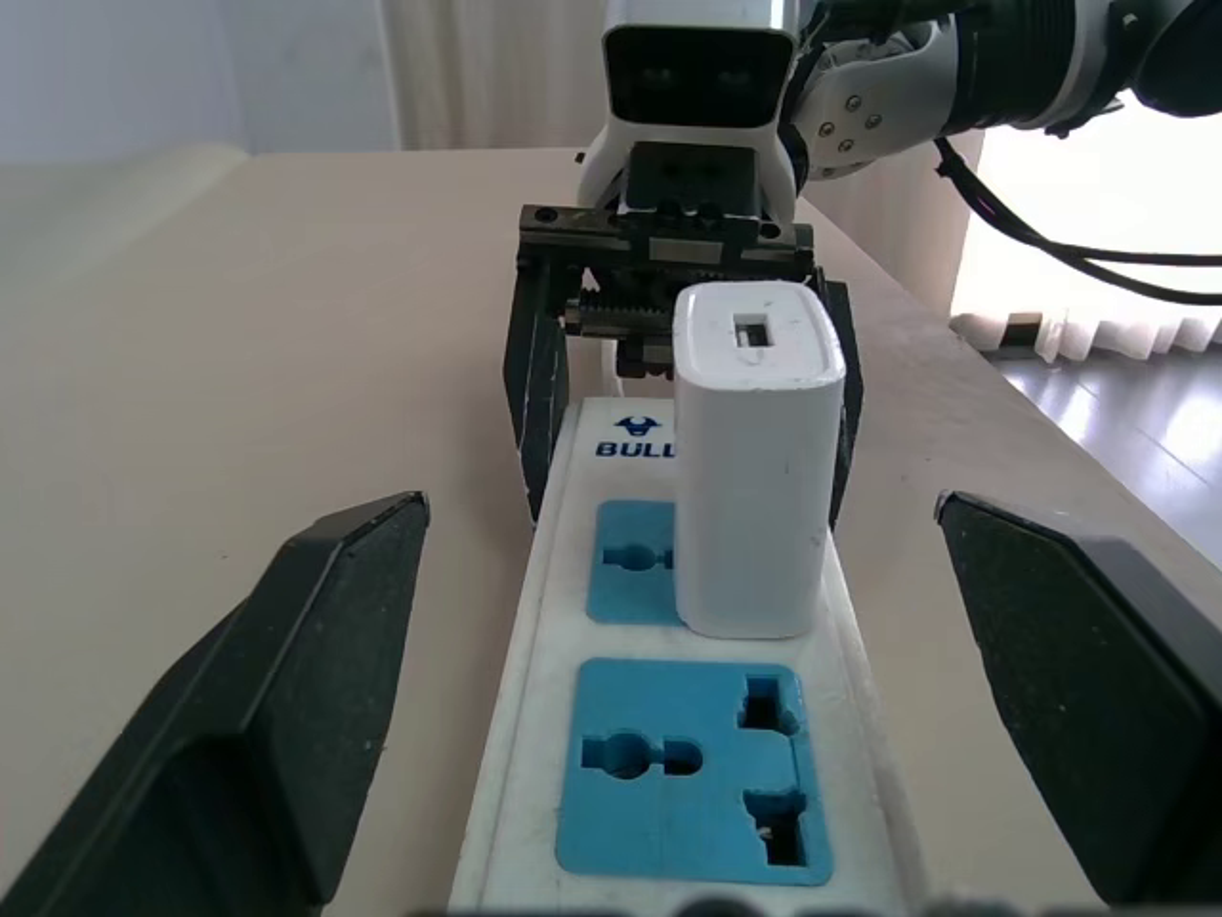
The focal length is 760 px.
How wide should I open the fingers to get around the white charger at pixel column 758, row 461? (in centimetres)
2.4 cm
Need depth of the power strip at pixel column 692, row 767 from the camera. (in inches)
4.5 in
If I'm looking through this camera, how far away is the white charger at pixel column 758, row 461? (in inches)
4.4 in
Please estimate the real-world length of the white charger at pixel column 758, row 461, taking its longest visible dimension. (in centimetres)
6.1 cm
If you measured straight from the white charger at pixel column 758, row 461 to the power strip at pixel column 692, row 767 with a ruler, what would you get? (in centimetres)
4.7 cm
